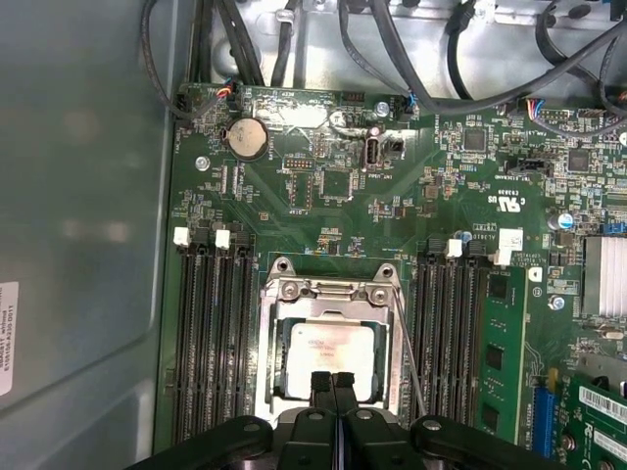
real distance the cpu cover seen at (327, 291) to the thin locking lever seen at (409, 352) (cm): 5.5
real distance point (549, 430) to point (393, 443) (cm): 15.1
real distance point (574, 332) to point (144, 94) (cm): 25.0
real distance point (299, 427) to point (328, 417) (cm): 1.1
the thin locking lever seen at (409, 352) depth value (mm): 204
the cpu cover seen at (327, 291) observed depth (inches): 7.9
